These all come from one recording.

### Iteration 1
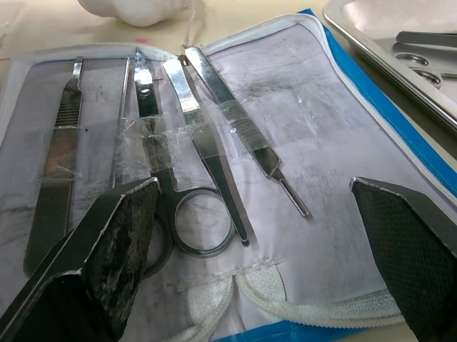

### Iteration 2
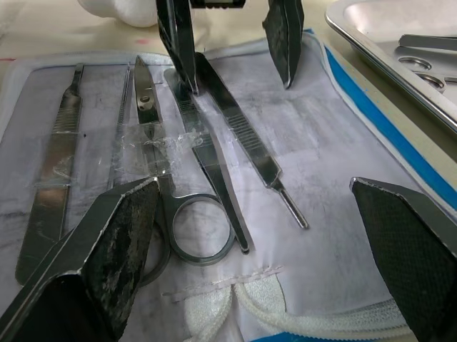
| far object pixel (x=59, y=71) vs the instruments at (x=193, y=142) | Pixel (x=59, y=71). |
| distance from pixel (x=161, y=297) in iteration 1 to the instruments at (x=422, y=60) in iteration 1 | 19.6 cm. |
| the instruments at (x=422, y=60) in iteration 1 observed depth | 17.1 cm. |
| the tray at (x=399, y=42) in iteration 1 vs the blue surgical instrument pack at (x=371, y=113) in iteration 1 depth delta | 5.8 cm. |
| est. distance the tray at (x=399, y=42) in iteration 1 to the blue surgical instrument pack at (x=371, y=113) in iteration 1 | 9.5 cm. |
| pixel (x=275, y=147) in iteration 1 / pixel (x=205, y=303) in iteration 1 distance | 6.5 cm. |
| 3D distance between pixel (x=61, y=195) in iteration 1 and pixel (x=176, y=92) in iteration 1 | 6.8 cm. |
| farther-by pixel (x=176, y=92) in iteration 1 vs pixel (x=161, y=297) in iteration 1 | 5.5 cm. |
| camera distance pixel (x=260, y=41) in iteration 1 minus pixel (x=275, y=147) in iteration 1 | 4.5 cm. |
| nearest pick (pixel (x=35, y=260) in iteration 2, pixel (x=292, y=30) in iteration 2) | Pixel (x=35, y=260) in iteration 2. |
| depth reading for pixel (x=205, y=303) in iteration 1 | 8.1 cm. |
